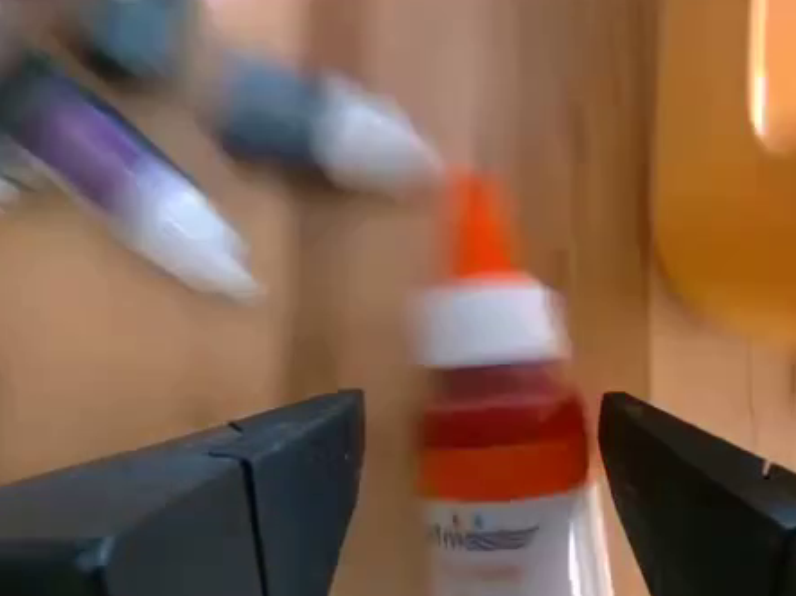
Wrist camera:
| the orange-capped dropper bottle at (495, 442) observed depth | 10 cm |
